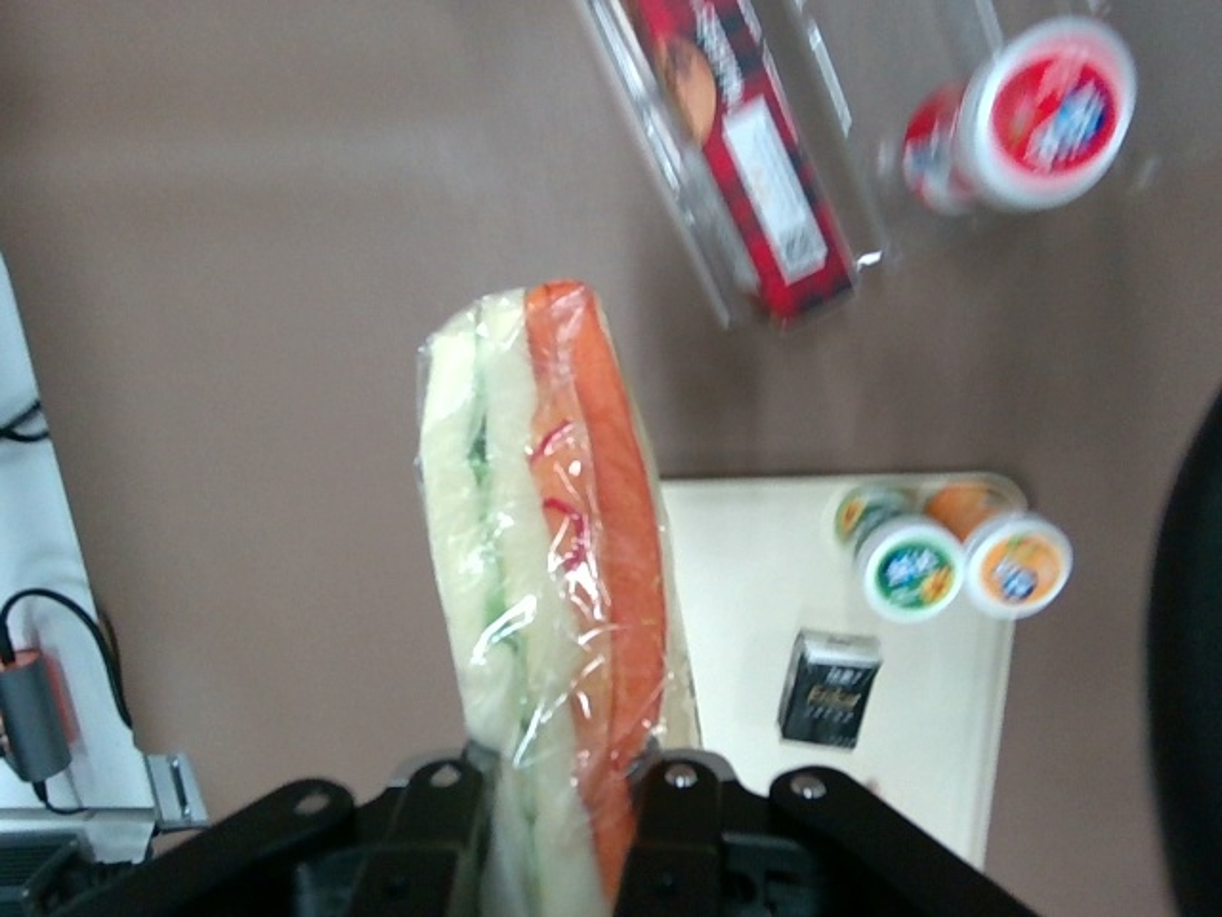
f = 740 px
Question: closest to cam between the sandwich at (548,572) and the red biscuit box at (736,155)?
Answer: sandwich

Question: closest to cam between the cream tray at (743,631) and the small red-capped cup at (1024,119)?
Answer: small red-capped cup

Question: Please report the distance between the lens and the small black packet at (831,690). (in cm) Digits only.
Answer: 48.7

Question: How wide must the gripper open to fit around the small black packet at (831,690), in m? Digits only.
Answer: 0.056

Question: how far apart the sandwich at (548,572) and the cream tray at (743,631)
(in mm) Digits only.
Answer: 393

